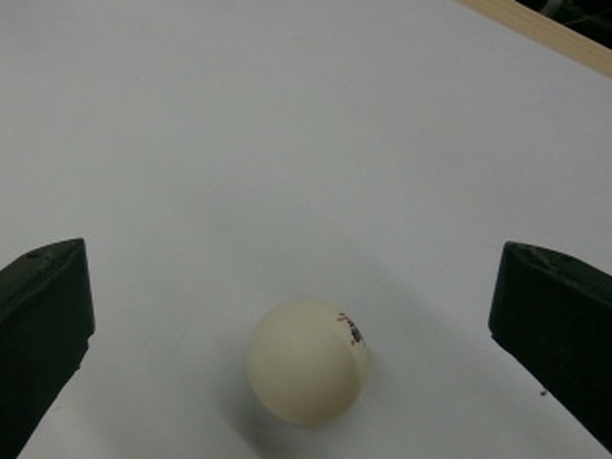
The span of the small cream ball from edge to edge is 3.8 centimeters.
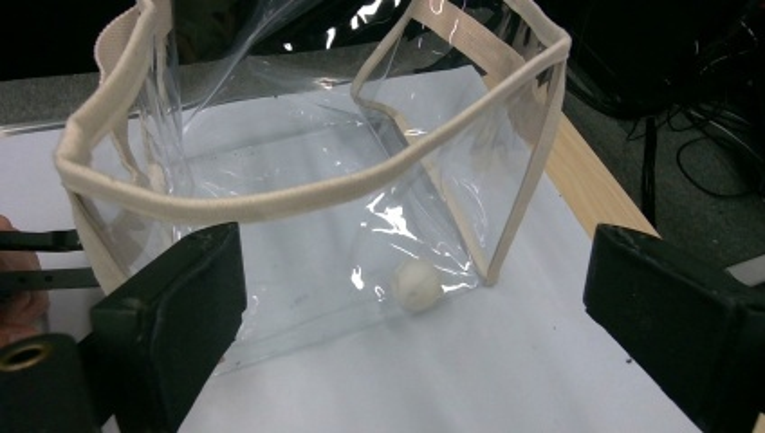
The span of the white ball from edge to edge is 4.3 centimeters.
